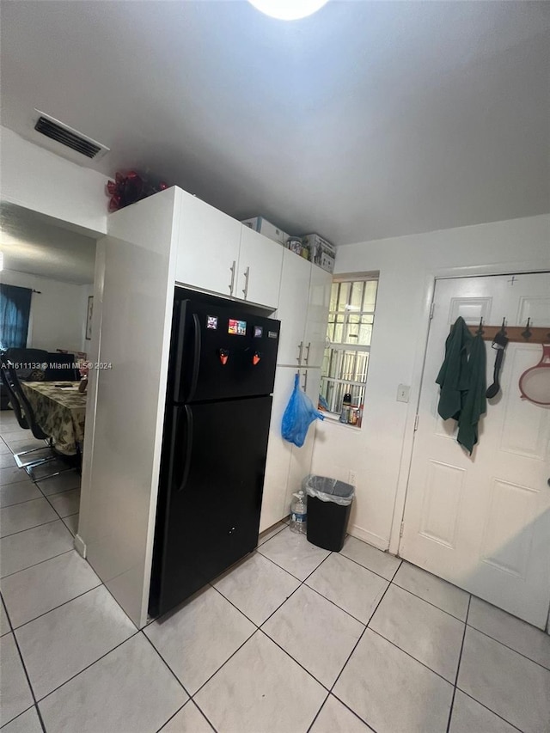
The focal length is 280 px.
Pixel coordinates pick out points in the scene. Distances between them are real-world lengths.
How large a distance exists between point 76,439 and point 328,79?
2903 mm

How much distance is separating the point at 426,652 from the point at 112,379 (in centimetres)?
218

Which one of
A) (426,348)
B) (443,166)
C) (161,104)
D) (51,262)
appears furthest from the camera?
(51,262)

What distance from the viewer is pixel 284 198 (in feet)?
5.69

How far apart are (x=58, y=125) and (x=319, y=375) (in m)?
2.11

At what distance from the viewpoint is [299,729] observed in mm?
1085

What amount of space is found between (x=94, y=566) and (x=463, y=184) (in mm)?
3005

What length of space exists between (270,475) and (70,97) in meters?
2.22

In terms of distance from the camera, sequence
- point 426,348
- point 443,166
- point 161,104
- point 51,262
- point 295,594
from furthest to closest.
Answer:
point 51,262 → point 426,348 → point 295,594 → point 443,166 → point 161,104

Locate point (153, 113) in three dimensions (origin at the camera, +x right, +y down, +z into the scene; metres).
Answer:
(-0.51, -1.05, 1.18)

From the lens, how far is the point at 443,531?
195cm

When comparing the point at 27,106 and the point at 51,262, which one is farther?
the point at 51,262

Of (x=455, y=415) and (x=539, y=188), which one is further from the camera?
(x=455, y=415)

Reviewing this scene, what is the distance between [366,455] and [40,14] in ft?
8.72

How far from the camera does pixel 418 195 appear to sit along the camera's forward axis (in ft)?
5.22

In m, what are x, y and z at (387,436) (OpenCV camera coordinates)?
(0.85, 0.54, 2.16)

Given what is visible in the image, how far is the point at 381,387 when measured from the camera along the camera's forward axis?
2.20m

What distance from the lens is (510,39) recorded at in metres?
0.80

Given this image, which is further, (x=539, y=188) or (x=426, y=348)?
(x=426, y=348)

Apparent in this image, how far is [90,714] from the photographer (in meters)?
1.07

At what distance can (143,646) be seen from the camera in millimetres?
1323

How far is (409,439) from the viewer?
2.06 m

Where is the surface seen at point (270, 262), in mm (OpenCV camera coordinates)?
(-29, -645, 1755)
